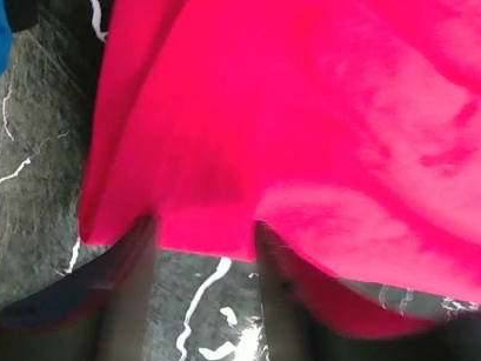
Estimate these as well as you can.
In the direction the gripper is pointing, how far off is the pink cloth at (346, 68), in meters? 0.038 m.
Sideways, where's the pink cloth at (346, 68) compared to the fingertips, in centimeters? Right: 4.5 cm.
